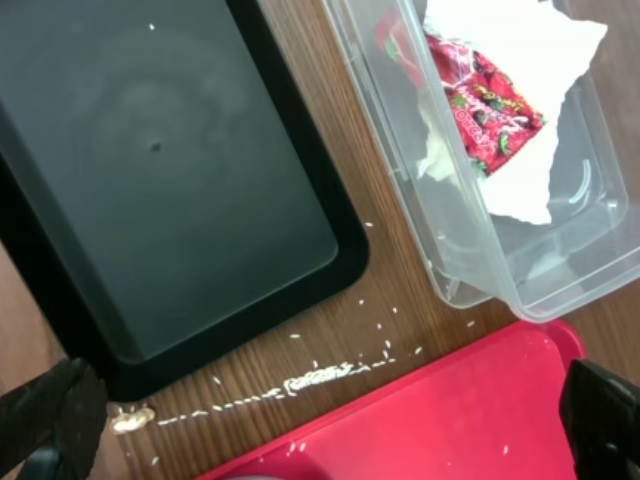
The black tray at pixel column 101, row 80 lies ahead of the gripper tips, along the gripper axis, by 24 centimeters.
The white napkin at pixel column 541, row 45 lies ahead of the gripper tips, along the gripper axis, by 29 centimeters.
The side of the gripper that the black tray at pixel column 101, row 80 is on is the left.
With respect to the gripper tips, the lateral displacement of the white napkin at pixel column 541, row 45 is 15 centimeters to the right.
